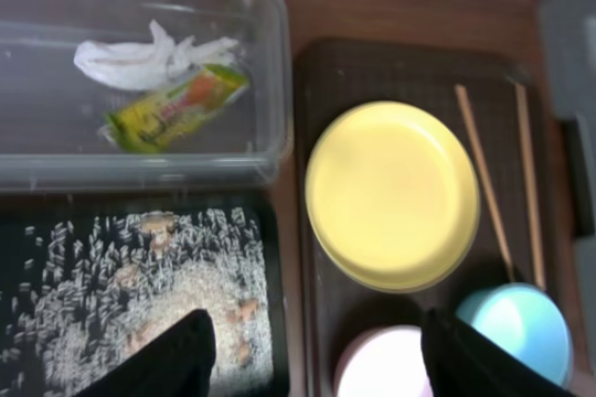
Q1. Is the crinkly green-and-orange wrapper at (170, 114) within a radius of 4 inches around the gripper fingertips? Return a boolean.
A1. false

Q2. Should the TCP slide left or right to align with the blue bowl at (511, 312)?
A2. right

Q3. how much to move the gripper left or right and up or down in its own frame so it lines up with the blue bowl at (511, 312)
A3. right: 8.5 inches / down: 8.3 inches

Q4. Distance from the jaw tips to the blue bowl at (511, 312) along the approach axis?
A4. 8.8 inches

